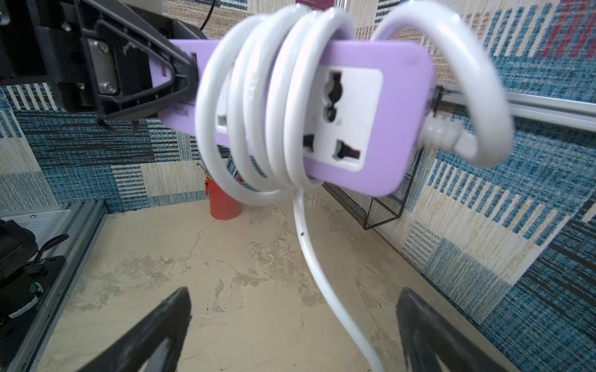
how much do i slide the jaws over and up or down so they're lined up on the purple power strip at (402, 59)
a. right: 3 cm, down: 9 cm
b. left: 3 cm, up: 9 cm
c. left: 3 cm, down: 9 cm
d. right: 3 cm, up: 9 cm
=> d
